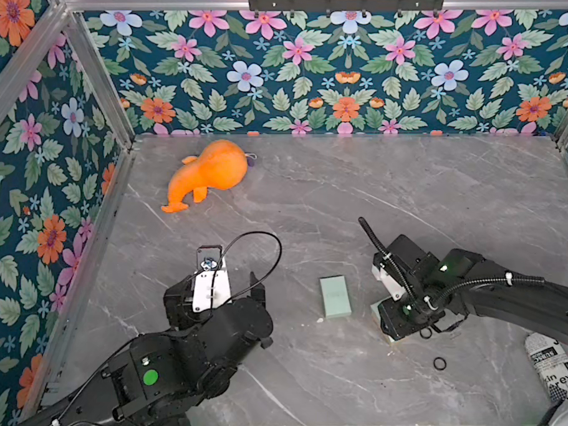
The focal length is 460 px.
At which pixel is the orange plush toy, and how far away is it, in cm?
(221, 165), 108.2 cm
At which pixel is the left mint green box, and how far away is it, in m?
(334, 292), 0.920 m
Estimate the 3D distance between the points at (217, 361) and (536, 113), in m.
1.050
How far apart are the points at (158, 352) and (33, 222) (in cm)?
56.6
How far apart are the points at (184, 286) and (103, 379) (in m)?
0.199
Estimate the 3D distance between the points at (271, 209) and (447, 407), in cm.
55.4
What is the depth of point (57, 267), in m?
0.971
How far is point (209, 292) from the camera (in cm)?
59.9
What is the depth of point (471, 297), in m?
0.587
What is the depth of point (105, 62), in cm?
108.6
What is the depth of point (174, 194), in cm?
108.6
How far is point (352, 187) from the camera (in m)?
1.125
